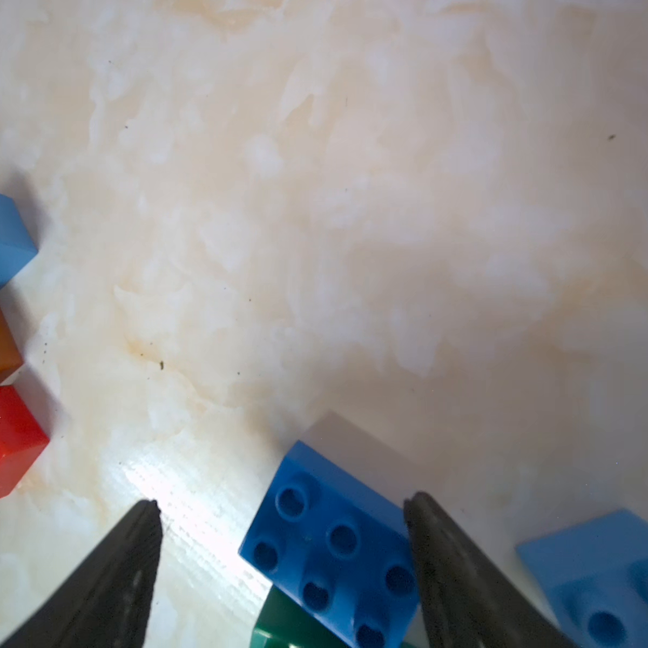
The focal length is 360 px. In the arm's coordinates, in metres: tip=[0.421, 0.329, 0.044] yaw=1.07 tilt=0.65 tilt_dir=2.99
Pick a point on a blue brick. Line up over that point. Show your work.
Blue brick: at (333, 539)
Spot straight below the gripper: (296, 510)
Gap right in the picture ~ 0.011 m
Gap up in the picture ~ -0.007 m
Picture right, in the arm's axes = (cos(yaw), sin(yaw)) = (cos(1.07), sin(1.07)) = (0.480, 0.877)
Picture up, in the arm's axes = (-sin(yaw), cos(yaw)) = (-0.877, 0.480)
Move = gap right * picture right + gap up * picture up = 0.011 * (0.480, 0.877) + (-0.007) * (-0.877, 0.480) = (0.011, 0.006) m
Goal = tip + move = (0.421, 0.329) + (0.011, 0.006) = (0.432, 0.335) m
Length of the move = sqrt(0.011**2 + 0.006**2) = 0.013 m
Lined up already (within 0.02 m)? 0.013 < 0.02, so yes
